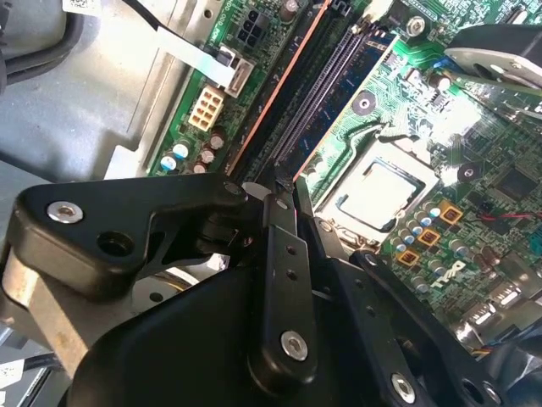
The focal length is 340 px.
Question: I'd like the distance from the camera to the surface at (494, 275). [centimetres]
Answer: about 22.7 cm

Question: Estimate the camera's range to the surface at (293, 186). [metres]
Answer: about 0.146 m

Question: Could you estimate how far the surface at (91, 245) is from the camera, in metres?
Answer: about 0.066 m

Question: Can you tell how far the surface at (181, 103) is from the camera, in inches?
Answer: about 6.6 in

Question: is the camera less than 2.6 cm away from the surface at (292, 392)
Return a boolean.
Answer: false

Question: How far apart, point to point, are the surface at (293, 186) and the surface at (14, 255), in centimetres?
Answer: about 10.2 cm

